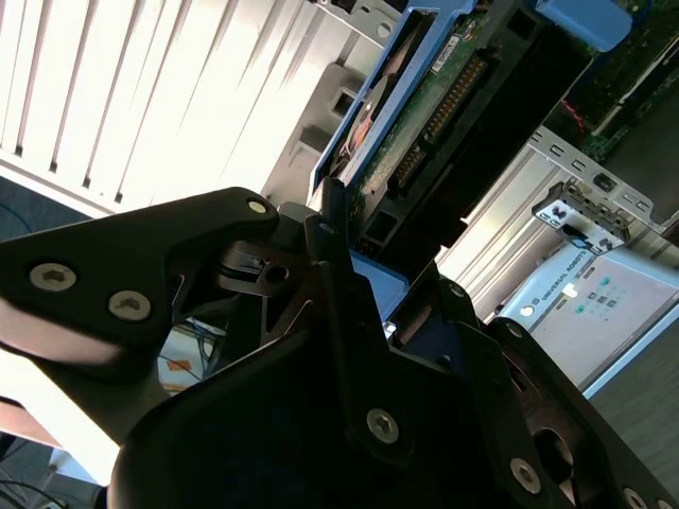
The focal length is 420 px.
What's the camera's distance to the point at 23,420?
8.1 cm, roughly.
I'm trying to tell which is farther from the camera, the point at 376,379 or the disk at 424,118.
The disk at 424,118, it's more distant.
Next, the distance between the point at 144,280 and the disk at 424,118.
Approximately 8.9 cm.
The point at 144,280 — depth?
That's 7.6 cm.
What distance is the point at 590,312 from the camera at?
56.2 cm, roughly.
